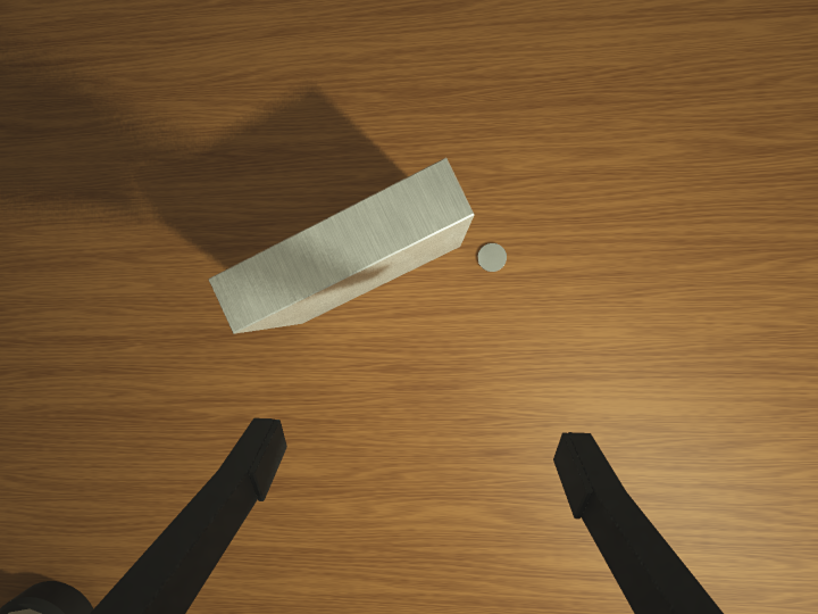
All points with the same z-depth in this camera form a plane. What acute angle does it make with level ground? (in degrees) around 4 degrees
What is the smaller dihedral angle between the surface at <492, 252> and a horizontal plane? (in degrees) around 0 degrees
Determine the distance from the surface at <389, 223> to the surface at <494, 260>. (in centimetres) around 12.4 cm
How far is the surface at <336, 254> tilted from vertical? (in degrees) around 90 degrees
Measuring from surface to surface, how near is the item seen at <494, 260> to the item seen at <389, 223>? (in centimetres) around 1.6 cm
